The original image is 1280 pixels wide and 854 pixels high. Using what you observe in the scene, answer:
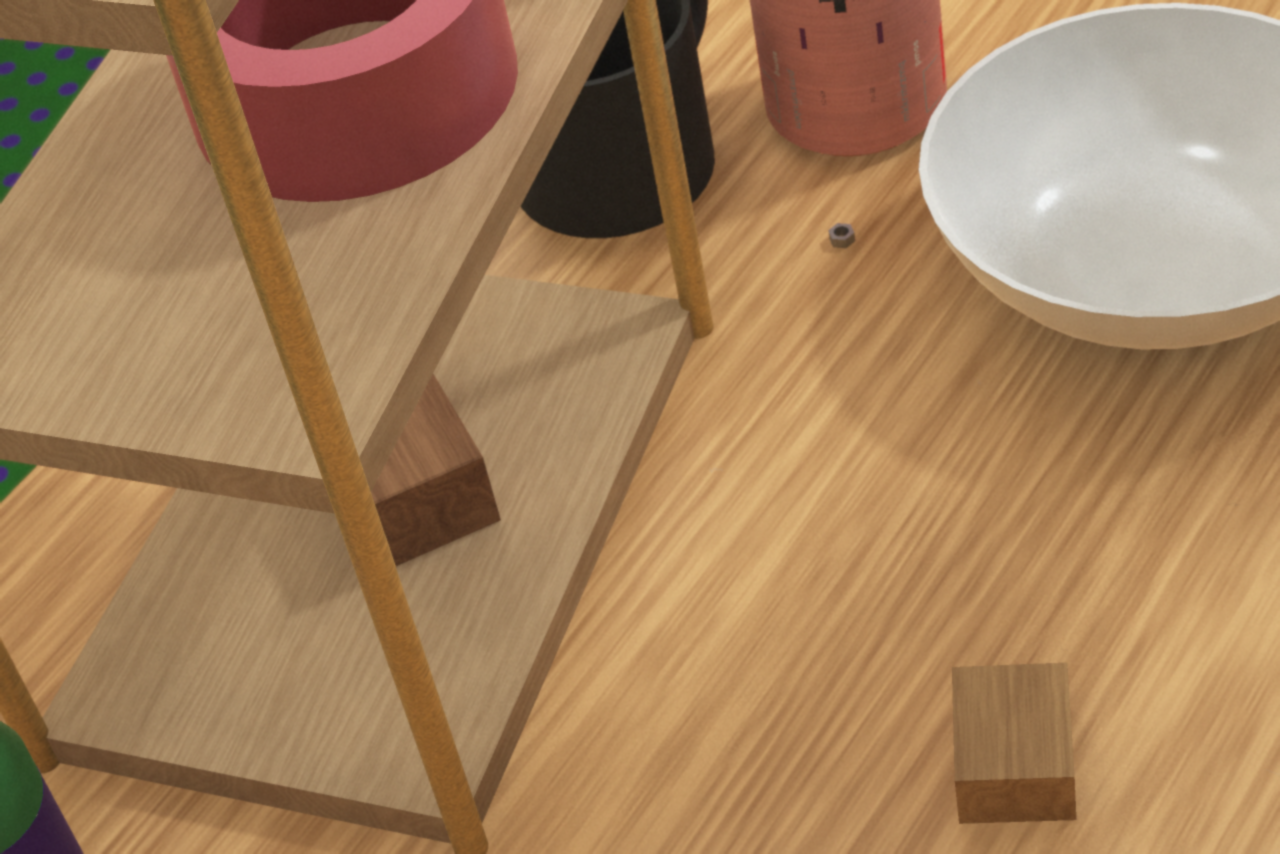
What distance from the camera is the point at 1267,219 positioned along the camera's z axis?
1.017 meters

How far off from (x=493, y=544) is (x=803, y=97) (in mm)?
249

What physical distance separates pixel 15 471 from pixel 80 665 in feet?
4.939

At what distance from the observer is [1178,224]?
1.025 m

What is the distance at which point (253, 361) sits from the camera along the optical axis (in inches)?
30.73

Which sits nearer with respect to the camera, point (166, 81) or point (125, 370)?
point (125, 370)

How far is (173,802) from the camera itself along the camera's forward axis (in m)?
0.905

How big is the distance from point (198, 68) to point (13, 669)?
33.4 centimetres

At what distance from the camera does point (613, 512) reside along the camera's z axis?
963 millimetres

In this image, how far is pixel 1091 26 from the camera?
104.1 centimetres

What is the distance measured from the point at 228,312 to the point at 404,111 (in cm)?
8.4

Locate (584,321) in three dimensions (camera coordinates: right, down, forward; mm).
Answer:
(-22, -42, 1021)

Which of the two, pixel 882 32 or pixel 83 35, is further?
pixel 882 32

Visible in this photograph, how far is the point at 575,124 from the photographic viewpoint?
1.032 m

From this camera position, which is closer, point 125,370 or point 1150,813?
point 125,370

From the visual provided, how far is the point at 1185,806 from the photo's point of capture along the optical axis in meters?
0.841

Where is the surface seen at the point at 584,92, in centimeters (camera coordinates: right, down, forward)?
(-2.2, -13.3, 102.0)
